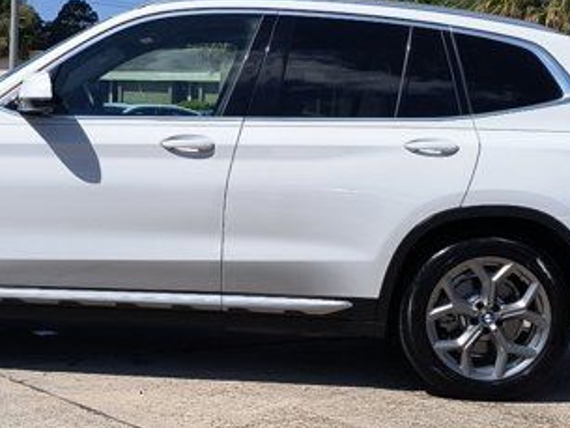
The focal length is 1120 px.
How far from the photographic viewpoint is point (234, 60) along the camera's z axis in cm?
555

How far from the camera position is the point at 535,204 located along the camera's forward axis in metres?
5.45

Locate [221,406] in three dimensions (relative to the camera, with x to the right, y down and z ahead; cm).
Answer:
(-30, 89, 520)

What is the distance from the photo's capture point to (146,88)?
559 cm

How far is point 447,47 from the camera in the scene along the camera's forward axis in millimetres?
5645

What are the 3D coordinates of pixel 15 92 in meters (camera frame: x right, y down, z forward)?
(-1.33, -0.60, 5.44)

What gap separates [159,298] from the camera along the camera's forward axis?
5399 millimetres

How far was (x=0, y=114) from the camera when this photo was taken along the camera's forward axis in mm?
5417

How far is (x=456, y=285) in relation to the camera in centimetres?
554

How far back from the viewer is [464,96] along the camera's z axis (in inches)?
220

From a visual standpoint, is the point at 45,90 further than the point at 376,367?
No

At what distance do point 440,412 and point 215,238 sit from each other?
1.34 meters

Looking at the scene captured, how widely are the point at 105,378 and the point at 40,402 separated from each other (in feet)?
1.86

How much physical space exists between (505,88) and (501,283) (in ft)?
3.14

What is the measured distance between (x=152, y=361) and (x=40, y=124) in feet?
4.78

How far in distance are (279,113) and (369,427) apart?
5.11ft

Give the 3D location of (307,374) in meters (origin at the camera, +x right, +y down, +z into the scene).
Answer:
(0.12, 0.86, 6.00)

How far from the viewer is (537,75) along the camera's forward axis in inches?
223

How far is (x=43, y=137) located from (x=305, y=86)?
1.30 metres
